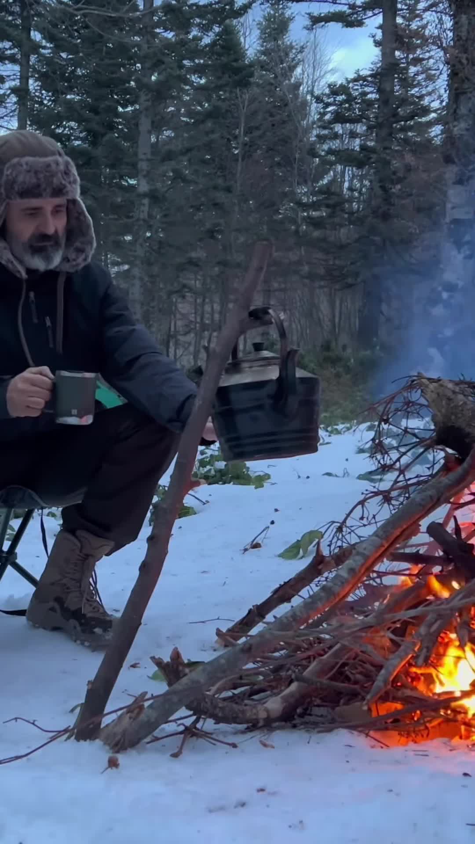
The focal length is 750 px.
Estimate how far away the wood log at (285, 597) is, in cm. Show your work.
Edge pixels: (219, 644), (352, 545)
Physical size ≈ 42.9 cm
Apparent size = √((352 − 219)² + (644 − 545)²) = 166 px
Distance from the camera = focal length × physical size ÷ apparent size = 750 × 42.9 ÷ 166 = 193.8 cm
